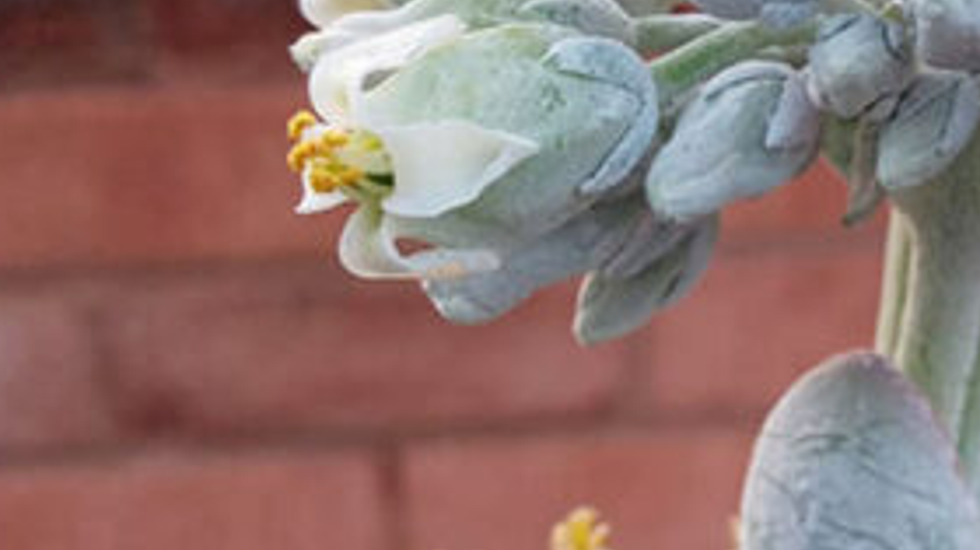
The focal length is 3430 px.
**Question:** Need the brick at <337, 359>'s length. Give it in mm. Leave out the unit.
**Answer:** 200

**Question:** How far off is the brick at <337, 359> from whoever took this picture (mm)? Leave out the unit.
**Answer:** 1321

